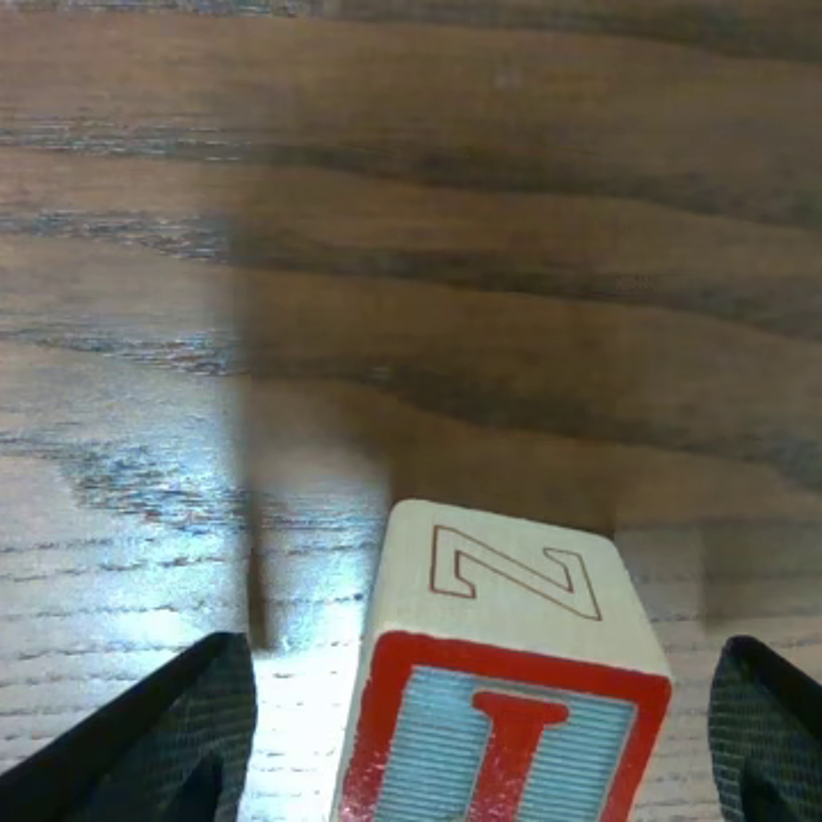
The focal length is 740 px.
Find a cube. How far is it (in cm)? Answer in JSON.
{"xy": [512, 686], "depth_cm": 7.1}
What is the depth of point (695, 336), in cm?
9.4
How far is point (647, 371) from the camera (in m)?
0.095
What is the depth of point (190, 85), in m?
0.084
